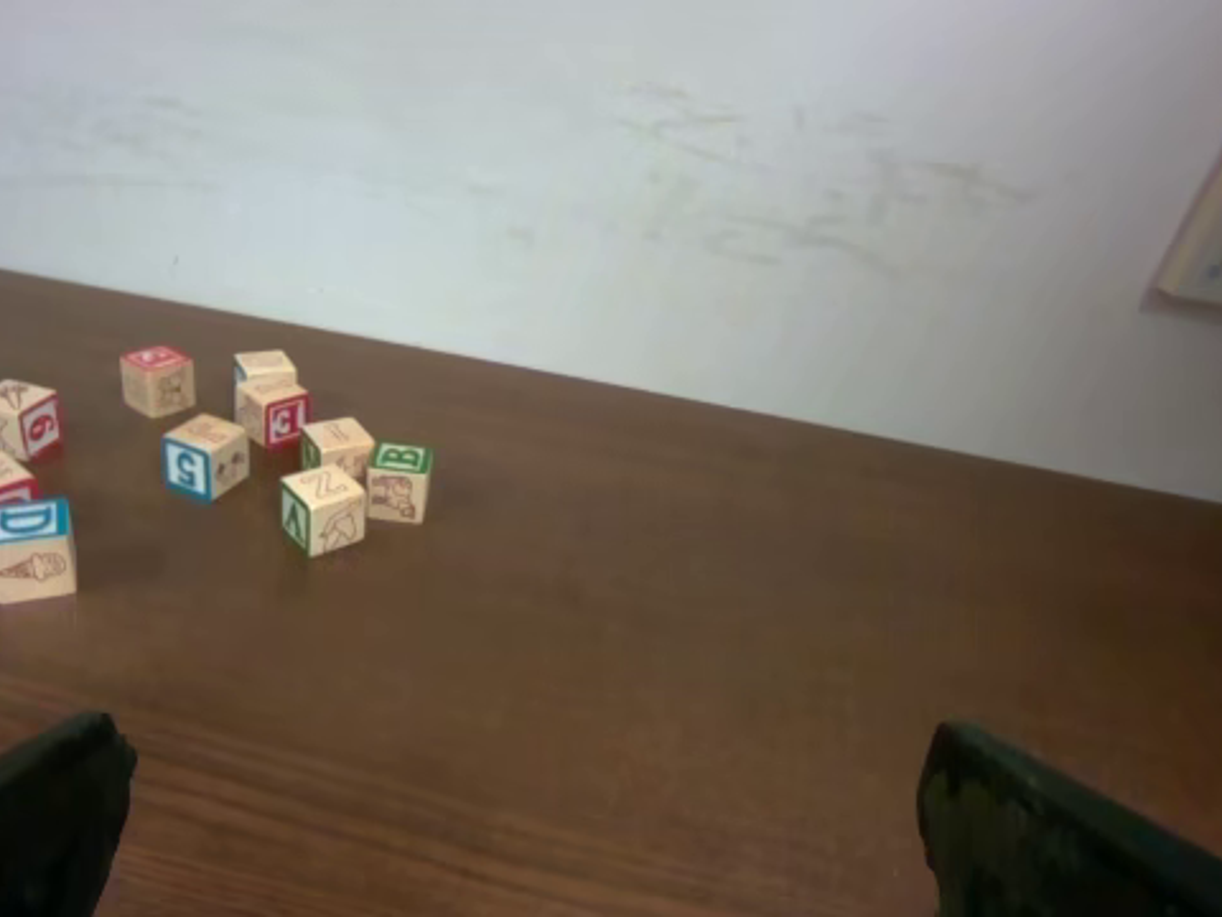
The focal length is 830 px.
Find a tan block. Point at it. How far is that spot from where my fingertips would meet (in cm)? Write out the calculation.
Where the fingertips would meet: pixel (518, 759), depth: about 9.5 cm
Tan block: pixel (319, 508), depth: about 38.6 cm
Forward = object depth - fingertip depth = 38.6 - 9.5 = 29.1 cm
Right of the fingertips: about -9.3 cm
Down from the fingertips: about -1.0 cm
Distance = sqrt(forward^2 + right^2 + down^2) = sqrt(29.1^2 + (-9.3)^2 + (-1.0)^2) = 30.6 cm
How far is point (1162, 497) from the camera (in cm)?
59.6
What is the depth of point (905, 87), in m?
0.51
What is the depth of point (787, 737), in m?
0.34
